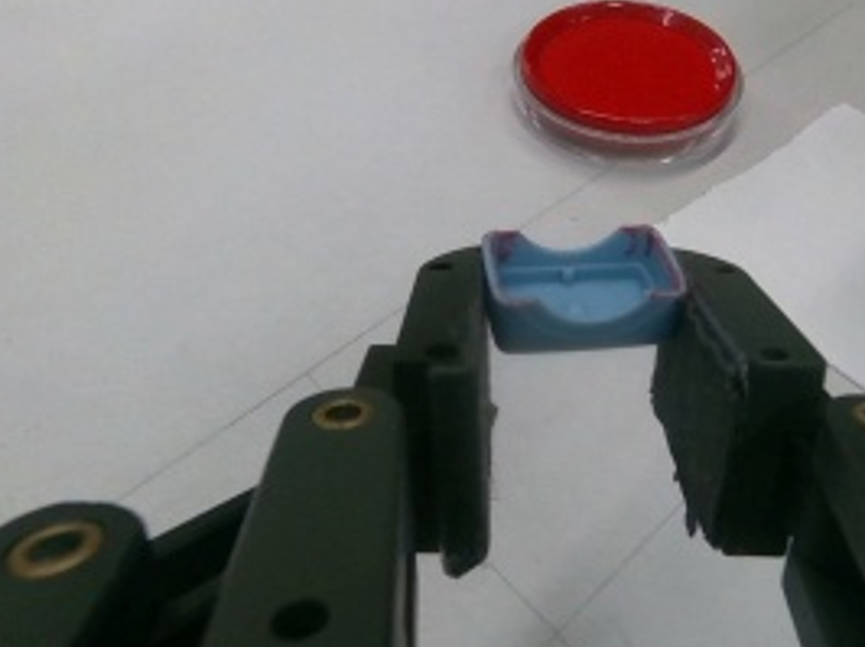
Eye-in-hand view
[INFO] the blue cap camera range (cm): 8.6
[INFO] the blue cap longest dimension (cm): 2.3
